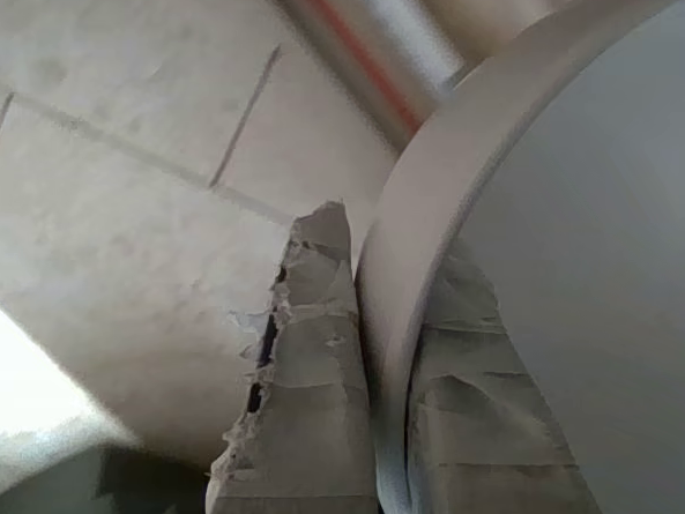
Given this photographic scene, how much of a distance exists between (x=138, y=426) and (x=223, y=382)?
0.307 feet

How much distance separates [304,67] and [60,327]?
0.32m

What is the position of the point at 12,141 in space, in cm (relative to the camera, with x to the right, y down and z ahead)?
(-28.0, -9.8, 62.3)

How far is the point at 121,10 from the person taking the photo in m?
0.61

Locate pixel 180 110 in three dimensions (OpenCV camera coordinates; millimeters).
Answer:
(-139, -124, 636)

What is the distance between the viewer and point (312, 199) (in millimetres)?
673

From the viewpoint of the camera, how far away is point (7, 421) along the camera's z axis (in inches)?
27.07

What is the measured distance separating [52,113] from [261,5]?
0.725ft

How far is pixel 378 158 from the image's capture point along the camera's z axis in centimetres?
67.0

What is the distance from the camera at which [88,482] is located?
1.958 ft

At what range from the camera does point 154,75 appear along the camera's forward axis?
24.63 inches

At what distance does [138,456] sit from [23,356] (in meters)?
0.14

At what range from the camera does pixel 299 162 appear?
66.2 centimetres

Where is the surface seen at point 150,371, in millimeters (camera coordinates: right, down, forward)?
(-181, 107, 694)

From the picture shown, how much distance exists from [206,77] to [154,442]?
1.139ft

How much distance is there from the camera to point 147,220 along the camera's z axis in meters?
0.66

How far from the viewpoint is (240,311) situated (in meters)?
0.69

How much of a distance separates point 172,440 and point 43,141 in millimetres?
303
